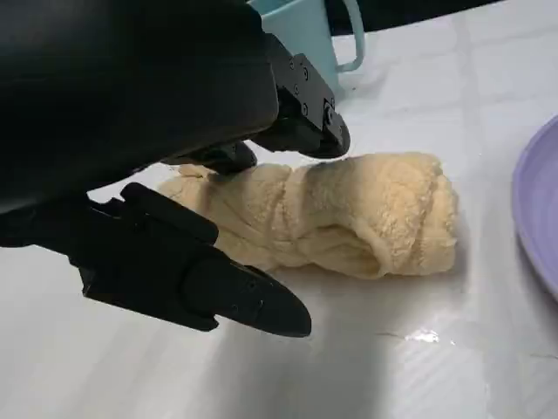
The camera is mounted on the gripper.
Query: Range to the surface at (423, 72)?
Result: 12.1 inches
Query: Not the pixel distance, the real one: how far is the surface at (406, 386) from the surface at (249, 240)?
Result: 3.8 inches
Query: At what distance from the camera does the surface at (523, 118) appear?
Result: 8.7 inches
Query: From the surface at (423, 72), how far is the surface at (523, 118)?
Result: 4.3 inches
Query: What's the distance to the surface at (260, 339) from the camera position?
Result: 7.3 inches
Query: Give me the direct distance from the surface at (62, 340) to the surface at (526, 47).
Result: 16.6 inches
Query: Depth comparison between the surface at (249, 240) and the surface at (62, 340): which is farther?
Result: the surface at (62, 340)
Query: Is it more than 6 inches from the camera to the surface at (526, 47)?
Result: yes
